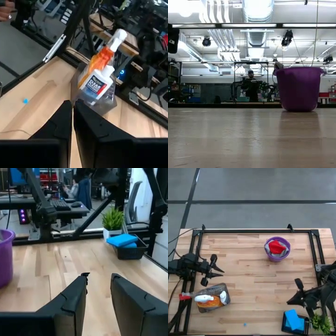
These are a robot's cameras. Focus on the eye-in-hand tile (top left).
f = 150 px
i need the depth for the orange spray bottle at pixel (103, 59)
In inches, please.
19.8 inches
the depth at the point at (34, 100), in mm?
445 millimetres
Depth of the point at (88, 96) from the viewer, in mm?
485 millimetres
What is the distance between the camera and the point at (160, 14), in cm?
402.2 centimetres
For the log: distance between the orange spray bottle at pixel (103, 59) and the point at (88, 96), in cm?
13.1 centimetres
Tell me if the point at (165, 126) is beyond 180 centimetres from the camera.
no
